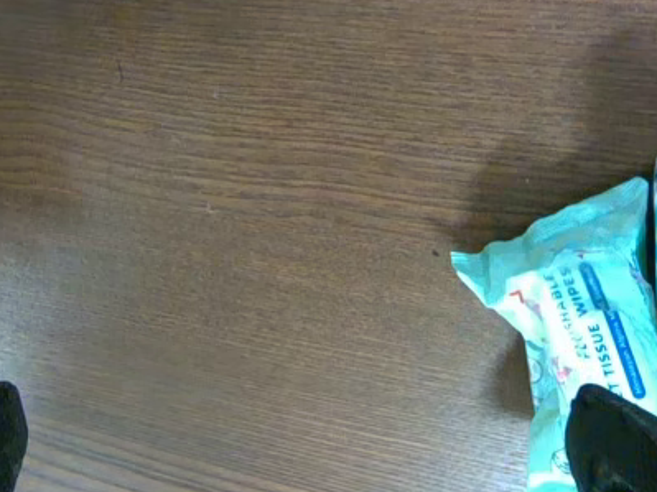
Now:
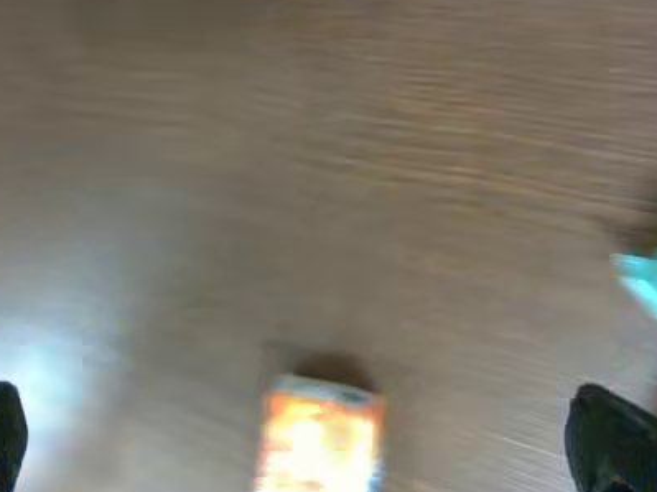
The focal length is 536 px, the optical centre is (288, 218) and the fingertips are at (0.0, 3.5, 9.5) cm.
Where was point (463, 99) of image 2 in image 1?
[302, 115]
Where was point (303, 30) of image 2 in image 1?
[141, 53]
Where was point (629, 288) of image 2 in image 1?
[464, 282]
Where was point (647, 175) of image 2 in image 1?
[466, 178]
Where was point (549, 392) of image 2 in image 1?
[400, 385]
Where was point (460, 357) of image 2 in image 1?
[320, 362]
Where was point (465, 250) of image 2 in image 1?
[315, 259]
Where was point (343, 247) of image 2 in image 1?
[201, 266]
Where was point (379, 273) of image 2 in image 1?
[238, 288]
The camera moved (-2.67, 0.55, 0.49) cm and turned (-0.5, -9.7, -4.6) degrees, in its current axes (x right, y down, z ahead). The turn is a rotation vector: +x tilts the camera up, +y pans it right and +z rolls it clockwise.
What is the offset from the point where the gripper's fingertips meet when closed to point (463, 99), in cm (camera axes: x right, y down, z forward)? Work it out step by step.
Same point in image 1: (302, 115)
Lens distortion: small
Without the rotation = (302, 115) rotated by (0.5, 9.7, 4.6) degrees = (403, 113)
Parallax in x = 403 - 463 = -60 px
Pixels from centre = 403 - 288 = 115 px
Depth = (focal length * move right - pixels from centre * move ahead) / parallax = (536 * (-2.67) - 115 * 0.49) / (-60) = (-1431.12 - 56.35) / (-60) = -1487.47 / (-60) = 24.8 cm
Right of the camera = (x - centre x) * depth / focal length = (463 - 288) * 24.8 / 536 = 8.1 cm
Down from the camera = (y - centre y) * depth / focal length = (99 - 218) * 24.8 / 536 = -5.5 cm
From the fingertips = (right, down, depth) - fingertips = (8.1, -5.5, 24.8) - (0.0, 3.5, 9.5) = (8.1, -9.0, 15.3) cm
Between the fingers? no
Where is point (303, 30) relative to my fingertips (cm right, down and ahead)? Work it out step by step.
Same point in image 1: (141, 53)
Lens distortion: small
Without the rotation = (141, 53) rotated by (0.5, 9.7, 4.6) degrees = (248, 45)
Parallax in x = 248 - 303 = -55 px
Pixels from centre = 248 - 288 = -40 px
Depth = (focal length * move right - pixels from centre * move ahead) / parallax = (536 * (-2.67) - (-40) * 0.49) / (-55) = (-1431.12 - (-19.6)) / (-55) = -1411.52 / (-55) = 25.7 cm
Right of the camera = (x - centre x) * depth / focal length = (303 - 288) * 25.7 / 536 = 0.7 cm
Down from the camera = (y - centre y) * depth / focal length = (30 - 218) * 25.7 / 536 = -9.0 cm
From the fingertips = (right, down, depth) - fingertips = (0.7, -9.0, 25.7) - (0.0, 3.5, 9.5) = (0.7, -12.5, 16.2) cm
Between the fingers? no
